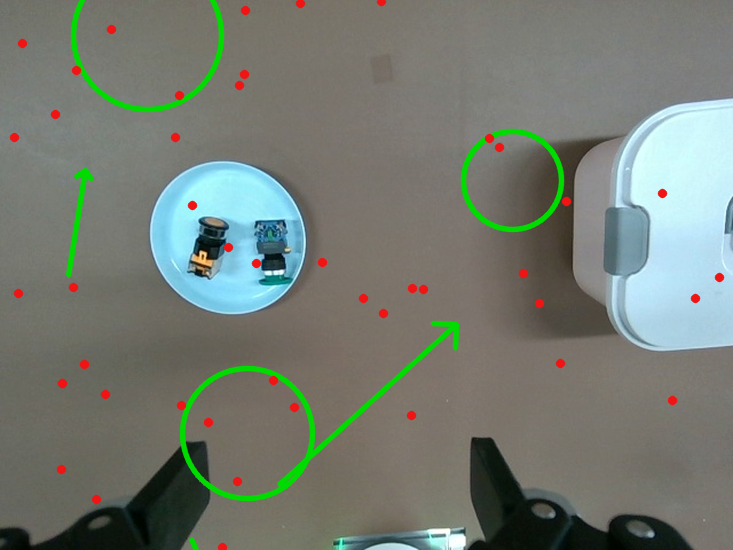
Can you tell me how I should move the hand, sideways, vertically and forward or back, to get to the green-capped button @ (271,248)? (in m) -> Left by 0.106 m, then up by 0.066 m, then forward by 0.367 m.
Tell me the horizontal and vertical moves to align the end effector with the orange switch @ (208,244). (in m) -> Left by 0.177 m, then up by 0.072 m.
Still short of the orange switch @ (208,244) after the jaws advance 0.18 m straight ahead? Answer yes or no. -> Yes.
